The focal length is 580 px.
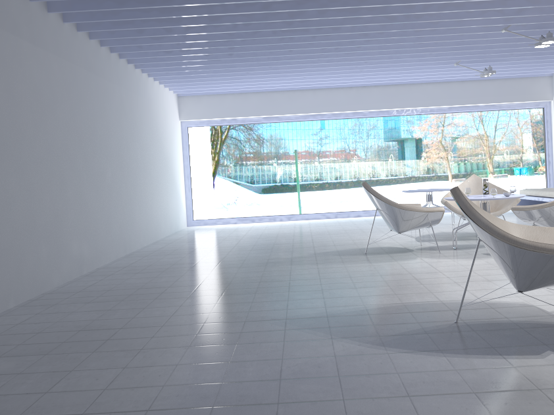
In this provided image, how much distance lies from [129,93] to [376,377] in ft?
20.5

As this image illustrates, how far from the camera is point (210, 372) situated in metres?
2.67

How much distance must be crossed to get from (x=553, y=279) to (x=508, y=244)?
0.95 feet

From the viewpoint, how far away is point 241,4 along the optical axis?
18.3 ft

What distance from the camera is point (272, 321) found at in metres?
3.51

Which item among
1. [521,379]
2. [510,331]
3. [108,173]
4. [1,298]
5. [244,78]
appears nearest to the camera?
[521,379]

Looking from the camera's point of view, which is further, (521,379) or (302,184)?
(302,184)

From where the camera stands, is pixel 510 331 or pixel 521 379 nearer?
pixel 521 379

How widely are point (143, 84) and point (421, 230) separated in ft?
14.8

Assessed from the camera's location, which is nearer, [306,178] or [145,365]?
[145,365]

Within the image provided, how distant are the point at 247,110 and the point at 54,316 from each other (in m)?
7.37

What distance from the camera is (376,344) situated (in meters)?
2.91

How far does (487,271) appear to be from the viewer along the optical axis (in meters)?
4.70

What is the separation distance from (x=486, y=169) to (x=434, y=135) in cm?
136

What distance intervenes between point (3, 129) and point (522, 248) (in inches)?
146

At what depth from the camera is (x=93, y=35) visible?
6.35 metres

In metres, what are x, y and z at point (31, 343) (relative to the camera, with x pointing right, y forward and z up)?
(-1.38, 3.38, -0.77)

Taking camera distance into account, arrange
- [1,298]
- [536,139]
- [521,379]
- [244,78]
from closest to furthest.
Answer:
[521,379], [1,298], [244,78], [536,139]

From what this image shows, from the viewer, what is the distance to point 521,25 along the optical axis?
684 cm

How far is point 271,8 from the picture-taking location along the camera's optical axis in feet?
18.3

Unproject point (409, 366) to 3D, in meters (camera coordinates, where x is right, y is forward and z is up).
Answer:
(0.59, 2.57, -0.70)

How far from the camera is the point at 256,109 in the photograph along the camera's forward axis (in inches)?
428

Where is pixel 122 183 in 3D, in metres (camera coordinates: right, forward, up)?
(-1.90, 7.26, 0.30)
